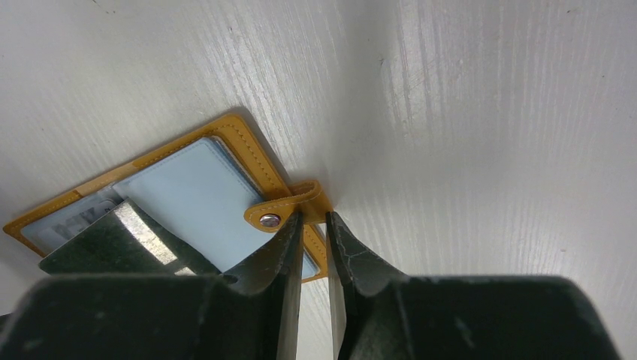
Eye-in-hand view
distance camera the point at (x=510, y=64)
about 11.6 cm
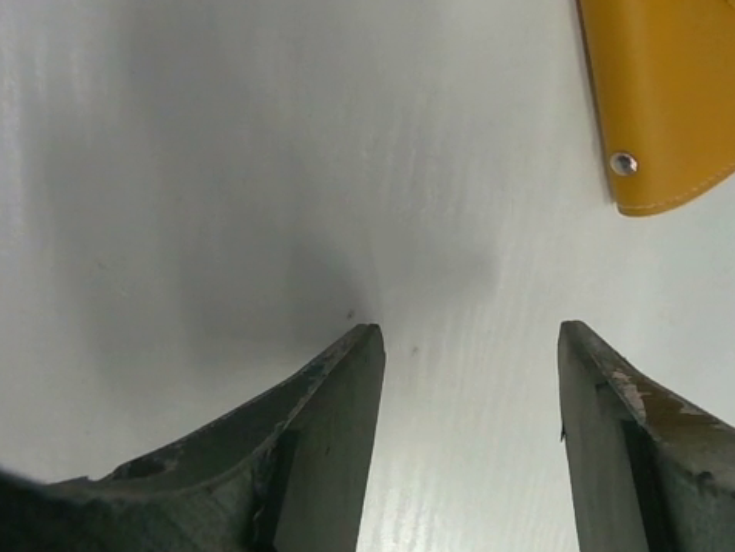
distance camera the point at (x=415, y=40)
about 13.2 cm
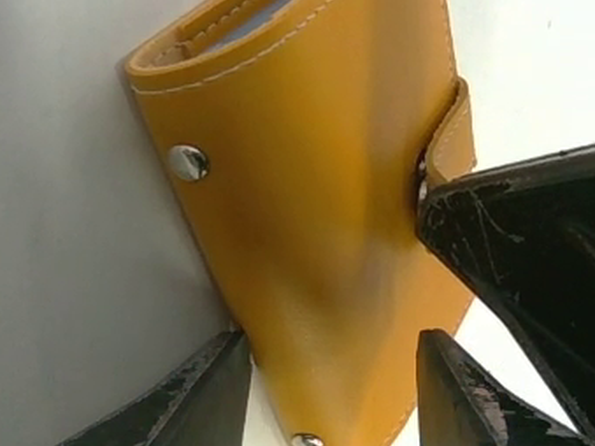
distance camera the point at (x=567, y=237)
about 12.2 cm
